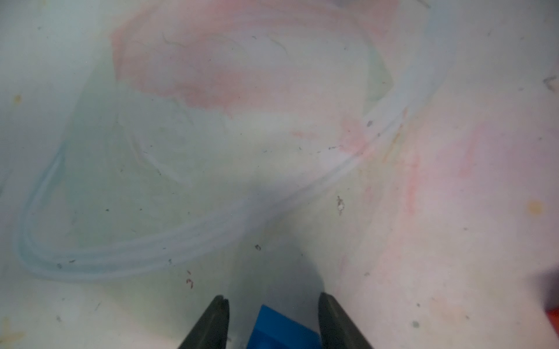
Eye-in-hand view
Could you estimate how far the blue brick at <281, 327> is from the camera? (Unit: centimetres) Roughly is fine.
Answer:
Approximately 9 cm
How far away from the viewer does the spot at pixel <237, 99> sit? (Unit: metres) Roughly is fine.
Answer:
Approximately 0.11 m
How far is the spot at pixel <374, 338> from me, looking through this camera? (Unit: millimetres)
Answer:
Approximately 91 mm
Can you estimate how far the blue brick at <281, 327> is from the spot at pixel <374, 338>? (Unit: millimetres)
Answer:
Approximately 44 mm
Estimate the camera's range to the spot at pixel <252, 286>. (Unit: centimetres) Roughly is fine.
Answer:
Approximately 10 cm
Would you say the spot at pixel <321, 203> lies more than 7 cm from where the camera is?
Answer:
Yes
